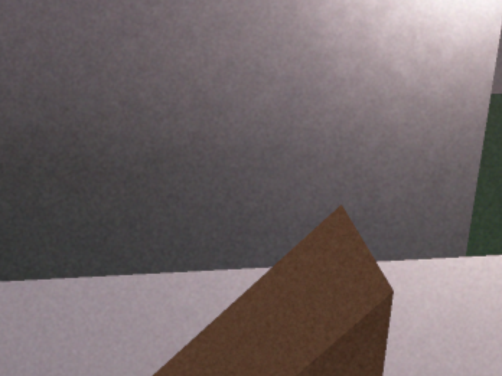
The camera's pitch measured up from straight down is 72 deg.
